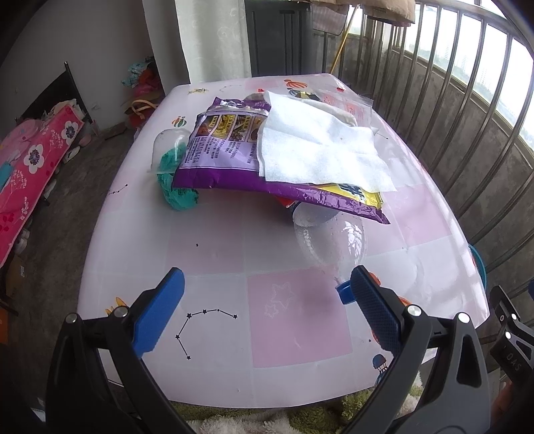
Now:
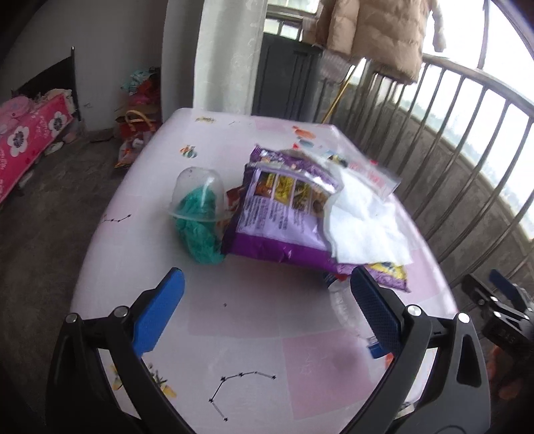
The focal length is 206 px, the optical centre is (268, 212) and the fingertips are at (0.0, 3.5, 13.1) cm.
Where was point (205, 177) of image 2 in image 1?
[176, 136]
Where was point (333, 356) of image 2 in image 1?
[301, 298]
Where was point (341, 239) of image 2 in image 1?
[273, 159]
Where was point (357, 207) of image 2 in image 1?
[302, 129]
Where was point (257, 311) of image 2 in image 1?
[225, 248]
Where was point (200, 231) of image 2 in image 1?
[168, 180]
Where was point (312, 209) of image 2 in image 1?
[250, 137]
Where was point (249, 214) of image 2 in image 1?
[189, 152]
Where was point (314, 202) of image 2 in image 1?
[253, 131]
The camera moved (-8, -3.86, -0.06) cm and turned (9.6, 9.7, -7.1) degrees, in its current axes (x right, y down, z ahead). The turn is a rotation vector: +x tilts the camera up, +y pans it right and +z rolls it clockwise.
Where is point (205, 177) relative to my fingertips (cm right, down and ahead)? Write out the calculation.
In image 1: (176, 136)
Lens distortion: too large to triangulate
Depth by eye ≈ 24.3 cm
Right of the camera ≈ -7.7 cm
Down from the camera ≈ -4.3 cm
From the fingertips = (right, down, depth) - fingertips = (-7.7, -4.3, 24.3) - (0.0, 3.5, 13.1) = (-7.7, -7.8, 11.2) cm
Would the fingertips close on that exact spot? no
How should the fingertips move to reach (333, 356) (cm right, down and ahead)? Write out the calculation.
In image 1: (301, 298)
Lens distortion: too large to triangulate
Depth by eye ≈ 17.3 cm
Right of the camera ≈ 7.1 cm
Down from the camera ≈ 15.5 cm
From the fingertips = (right, down, depth) - fingertips = (7.1, 15.5, 17.3) - (0.0, 3.5, 13.1) = (7.1, 12.0, 4.2) cm
Would the fingertips close on that exact spot? no
